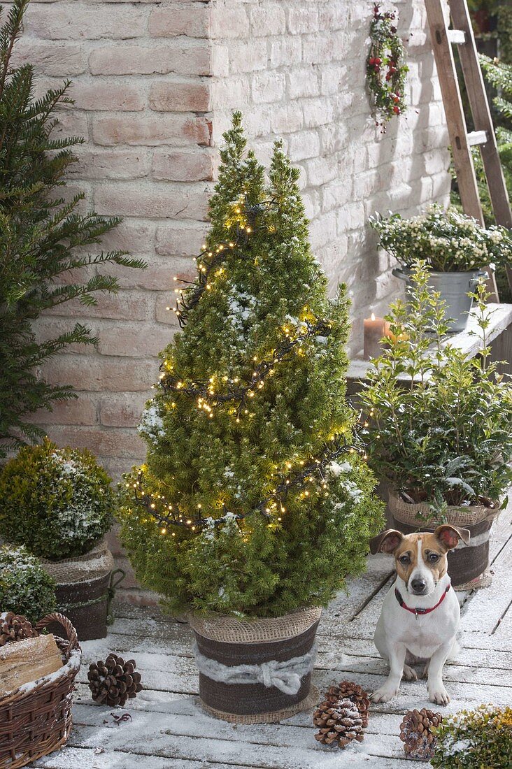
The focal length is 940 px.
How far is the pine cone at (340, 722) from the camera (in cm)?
258.4
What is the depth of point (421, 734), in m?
2.504
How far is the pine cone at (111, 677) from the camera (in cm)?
279.7
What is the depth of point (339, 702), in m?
2.676
